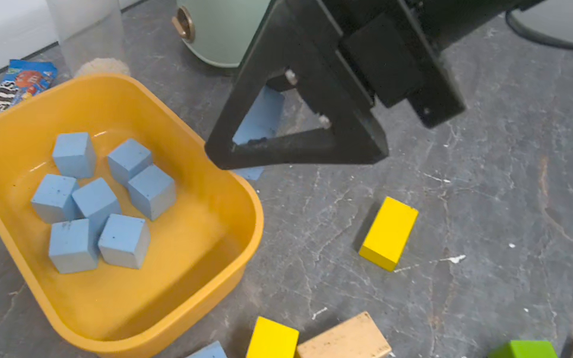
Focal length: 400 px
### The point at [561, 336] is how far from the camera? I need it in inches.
13.5 in.

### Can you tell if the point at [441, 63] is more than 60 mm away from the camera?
Yes.

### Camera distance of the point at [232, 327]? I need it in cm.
30.4 cm.

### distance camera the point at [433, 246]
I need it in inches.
14.9 in.

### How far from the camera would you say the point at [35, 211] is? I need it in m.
0.318 m.

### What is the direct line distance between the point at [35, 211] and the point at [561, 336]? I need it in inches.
17.2 in.

